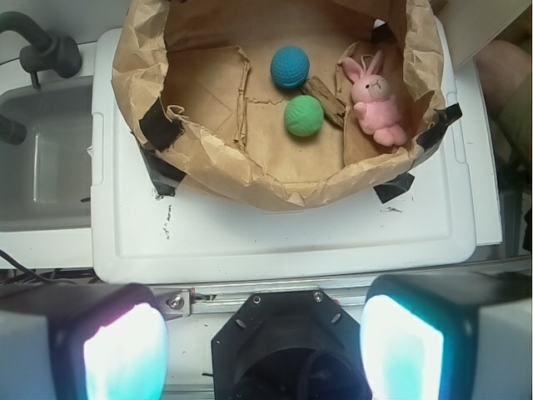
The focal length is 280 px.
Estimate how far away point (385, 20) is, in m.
0.237
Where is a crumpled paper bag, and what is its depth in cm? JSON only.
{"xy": [250, 179], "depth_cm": 16.9}
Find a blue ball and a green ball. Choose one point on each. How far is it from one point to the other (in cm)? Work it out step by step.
Blue ball: at (291, 67), depth ≈ 26.2 cm
Green ball: at (303, 115), depth ≈ 27.1 cm
Difference in the image plane ≈ 4.6 cm
Depth difference = 27.1 - 26.2 = 0.9 cm
Total distance = √(difference in the image plane² + depth difference²) = √(4.6² + 0.9²) = 4.7 cm
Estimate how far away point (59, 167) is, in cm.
35.5
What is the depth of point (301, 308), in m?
0.250
